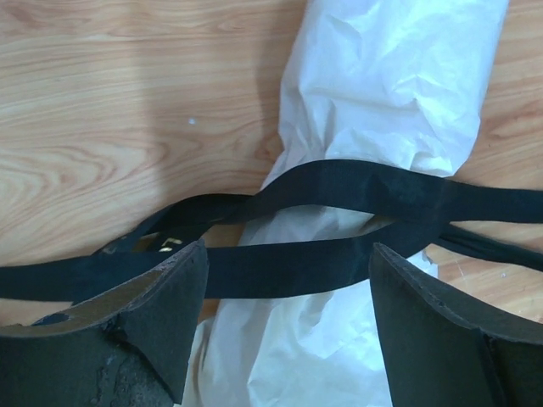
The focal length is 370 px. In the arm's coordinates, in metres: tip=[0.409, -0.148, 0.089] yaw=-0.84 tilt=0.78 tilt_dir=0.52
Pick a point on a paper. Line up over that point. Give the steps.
Paper: at (386, 76)
Going straight down, the gripper lands at: (280, 239)
Gap right in the image ≈ 0.057 m
Gap up in the image ≈ 0.078 m
Image right, in the arm's axes = (cos(yaw), sin(yaw)) = (cos(-0.84), sin(-0.84)) = (0.667, -0.745)
Image up, in the arm's axes = (-sin(yaw), cos(yaw)) = (0.745, 0.667)
Move = gap right × image right + gap up × image up = 0.057 × (0.667, -0.745) + 0.078 × (0.745, 0.667) = (0.096, 0.010) m
New position = tip + move = (0.409, -0.148) + (0.096, 0.010) = (0.505, -0.138) m
Distance to move = √(0.096² + 0.010²) = 0.097 m
Lined up already (within 0.02 m)? 0.097 ≥ 0.02, so no
